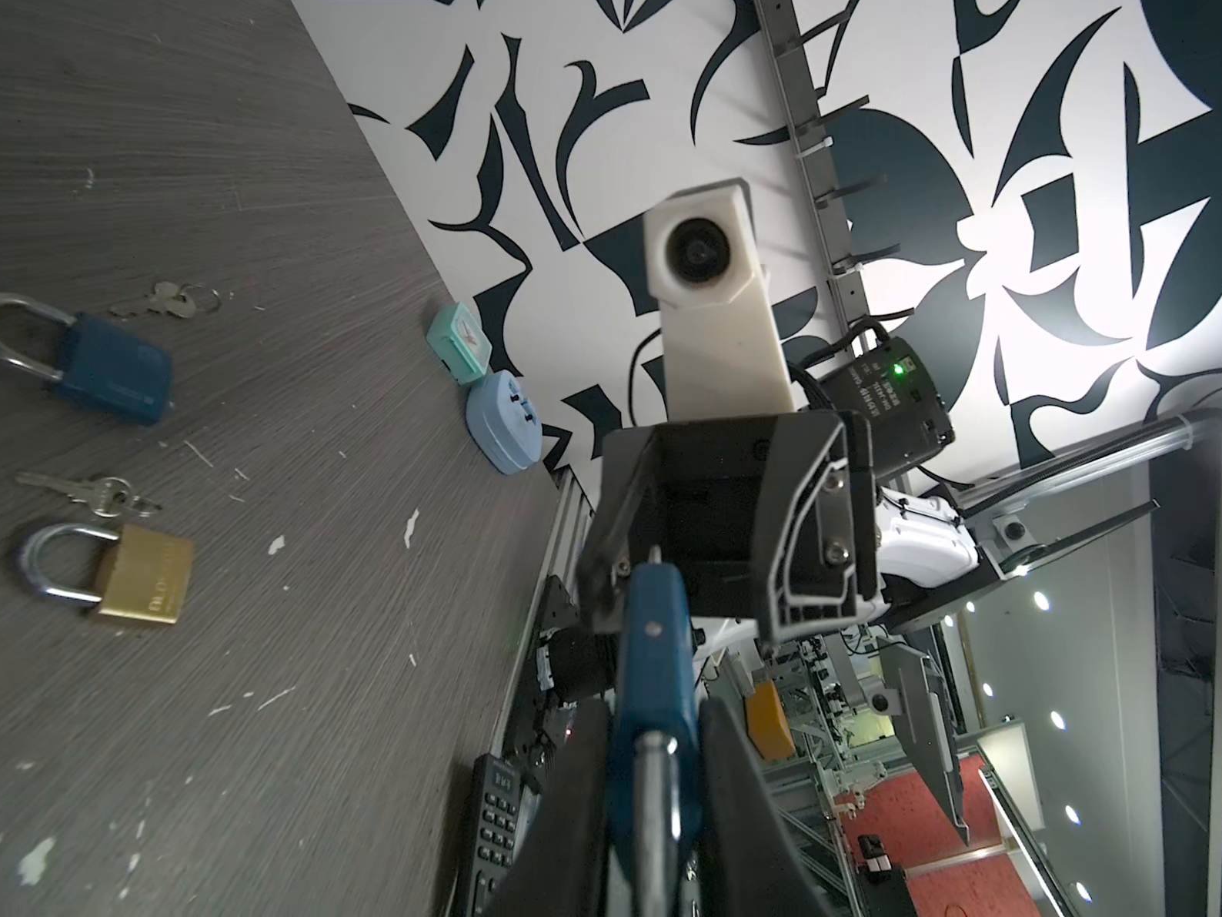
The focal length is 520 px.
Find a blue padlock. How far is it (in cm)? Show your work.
Pixel: (115, 373)
Endpoints: (54, 394), (81, 314)
Apparent span = sqrt((81 - 54)^2 + (394 - 314)^2) = 84 px
Actual span ≈ 3.4 cm
Distance from the camera = focal length * actual span / apparent span = 520 * 3.4 / 84 = 21.0 cm
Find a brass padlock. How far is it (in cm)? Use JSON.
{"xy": [145, 568], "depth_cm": 21.1}
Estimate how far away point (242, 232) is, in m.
0.335
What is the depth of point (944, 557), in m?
0.399
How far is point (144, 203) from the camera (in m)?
0.277
